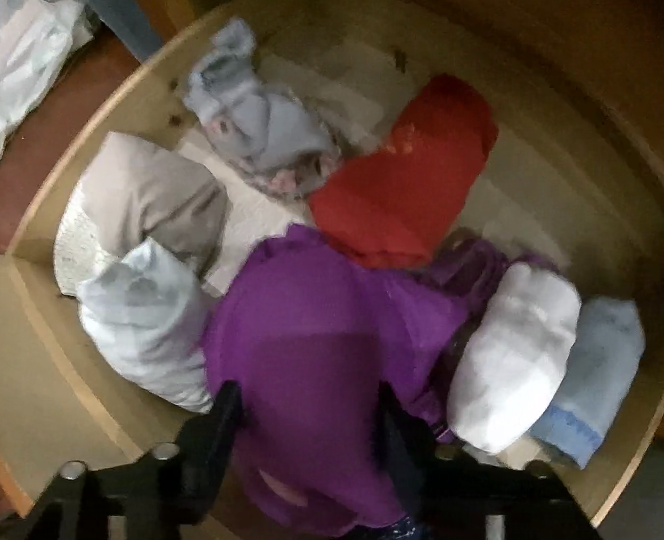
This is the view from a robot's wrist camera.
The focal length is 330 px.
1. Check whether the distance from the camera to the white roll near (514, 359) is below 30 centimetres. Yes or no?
Yes
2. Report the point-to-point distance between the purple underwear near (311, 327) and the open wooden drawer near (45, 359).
My estimate is 12.7 centimetres.
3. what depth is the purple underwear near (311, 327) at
It's roughly 11.2 centimetres from the lens.
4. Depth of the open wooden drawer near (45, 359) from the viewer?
Estimated at 10.4 centimetres.
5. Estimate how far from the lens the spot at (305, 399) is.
It's roughly 9.9 centimetres from the lens.
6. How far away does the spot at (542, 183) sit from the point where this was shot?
Maybe 18.7 centimetres.
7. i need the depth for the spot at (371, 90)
It's 20.5 centimetres away.
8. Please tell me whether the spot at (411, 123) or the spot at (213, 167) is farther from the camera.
The spot at (213, 167), it's more distant.
